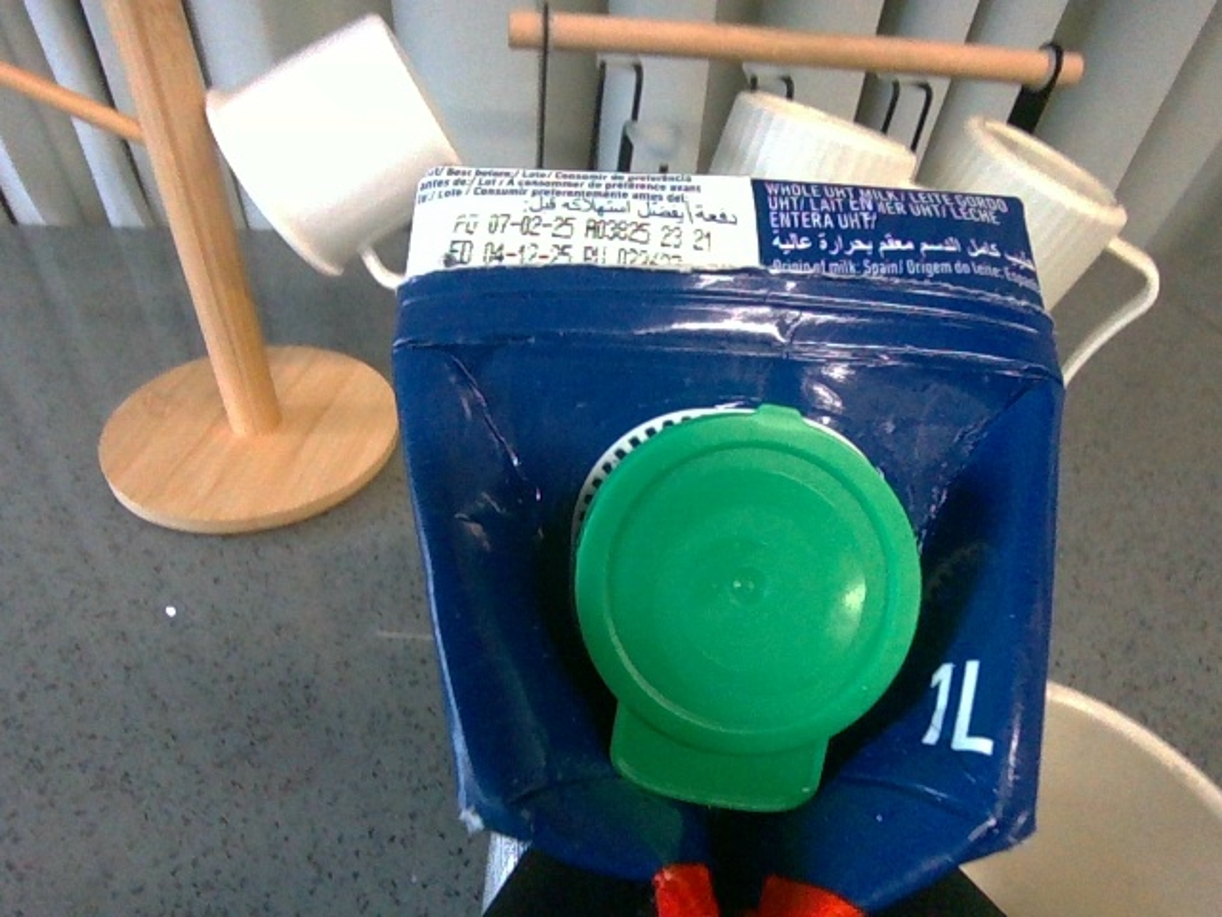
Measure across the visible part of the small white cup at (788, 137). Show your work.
Actual size ≈ 7.1 cm
Edges: (724, 131), (907, 149)
Size in the image = √((907 - 724)² + (149 - 131)²) = 184 px
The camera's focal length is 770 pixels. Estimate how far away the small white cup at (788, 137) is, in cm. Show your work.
Distance = focal length · actual size / size in the image = 770 · 7.1 / 184 = 29.7 cm
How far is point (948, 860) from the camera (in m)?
0.061
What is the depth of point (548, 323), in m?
0.075
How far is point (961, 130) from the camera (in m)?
0.309
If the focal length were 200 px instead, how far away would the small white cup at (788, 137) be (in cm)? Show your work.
Distance = focal length · actual size / size in the image = 200 · 7.1 / 184 = 7.7 cm
